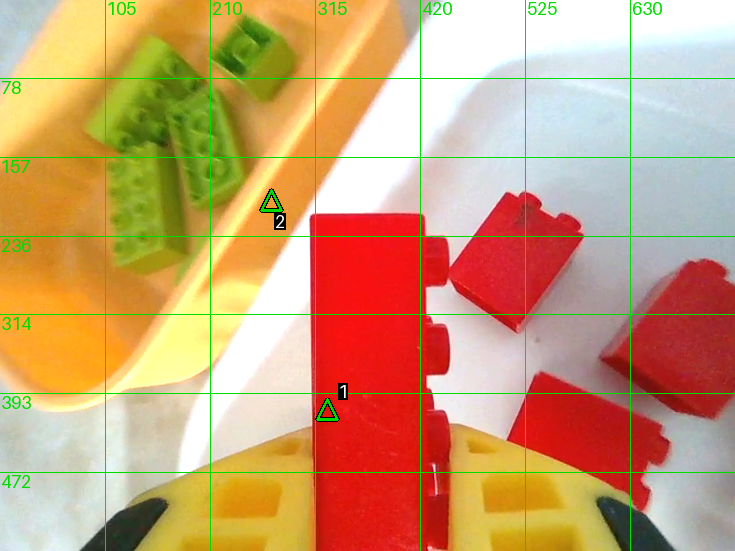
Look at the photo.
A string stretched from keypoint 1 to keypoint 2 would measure 0.116m.
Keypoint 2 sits 0.172m from the camera.
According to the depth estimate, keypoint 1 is 0.072m from the camera.
